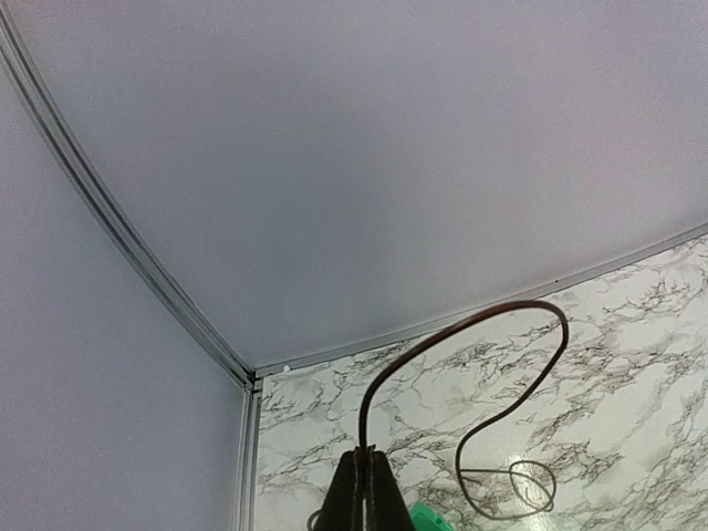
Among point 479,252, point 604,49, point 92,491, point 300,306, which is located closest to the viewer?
point 92,491

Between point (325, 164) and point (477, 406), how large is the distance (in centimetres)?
40.9

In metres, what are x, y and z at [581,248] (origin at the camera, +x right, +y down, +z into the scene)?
(0.399, -0.044, 0.595)

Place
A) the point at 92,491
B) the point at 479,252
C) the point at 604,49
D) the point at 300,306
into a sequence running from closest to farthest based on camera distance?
the point at 92,491, the point at 604,49, the point at 479,252, the point at 300,306

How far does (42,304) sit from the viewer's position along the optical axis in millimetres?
335

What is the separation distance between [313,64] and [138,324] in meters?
0.447

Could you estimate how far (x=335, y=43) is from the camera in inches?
14.74

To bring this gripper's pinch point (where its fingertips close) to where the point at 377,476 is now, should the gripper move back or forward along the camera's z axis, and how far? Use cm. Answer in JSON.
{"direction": "back", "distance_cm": 1.7}

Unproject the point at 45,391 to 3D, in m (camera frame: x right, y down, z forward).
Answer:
(-0.357, 0.134, 0.304)

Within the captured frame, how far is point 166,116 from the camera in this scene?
16.00 inches

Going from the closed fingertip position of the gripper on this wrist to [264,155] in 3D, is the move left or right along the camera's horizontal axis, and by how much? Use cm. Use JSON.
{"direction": "left", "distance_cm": 12.5}

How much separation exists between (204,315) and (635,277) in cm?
79.8

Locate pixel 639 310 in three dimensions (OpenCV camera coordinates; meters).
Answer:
(0.478, 0.064, 0.515)

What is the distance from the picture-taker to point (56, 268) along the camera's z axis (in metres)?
0.371

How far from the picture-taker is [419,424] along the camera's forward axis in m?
0.529

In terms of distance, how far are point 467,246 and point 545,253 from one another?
157 mm

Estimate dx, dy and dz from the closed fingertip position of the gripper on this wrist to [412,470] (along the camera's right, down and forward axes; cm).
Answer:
(7.2, 22.8, 38.4)

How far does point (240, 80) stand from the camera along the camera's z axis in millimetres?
391

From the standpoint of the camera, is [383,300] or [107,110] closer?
[107,110]

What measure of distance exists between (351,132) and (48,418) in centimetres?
50.3

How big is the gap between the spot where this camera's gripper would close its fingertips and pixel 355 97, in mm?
420

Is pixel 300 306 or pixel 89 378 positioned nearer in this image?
pixel 89 378

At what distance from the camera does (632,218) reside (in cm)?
55.9

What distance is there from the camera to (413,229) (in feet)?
1.799

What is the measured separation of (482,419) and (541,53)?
0.511m

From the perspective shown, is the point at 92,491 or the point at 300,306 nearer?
the point at 92,491

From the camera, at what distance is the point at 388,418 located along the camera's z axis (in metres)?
0.554
